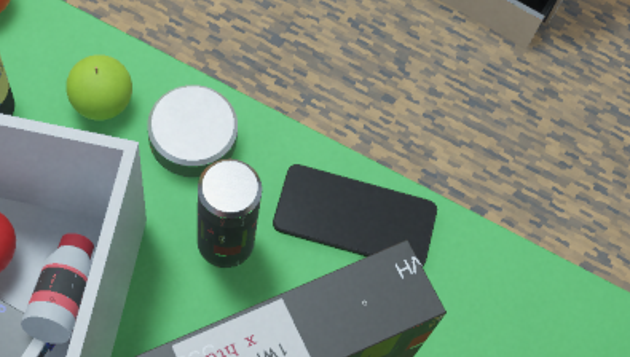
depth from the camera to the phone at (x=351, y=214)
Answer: Maybe 40.4 inches.
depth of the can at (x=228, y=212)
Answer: Maybe 34.6 inches.
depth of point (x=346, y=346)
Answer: Maybe 27.2 inches.
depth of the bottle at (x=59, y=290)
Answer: Maybe 35.5 inches.
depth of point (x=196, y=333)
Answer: Maybe 26.9 inches.
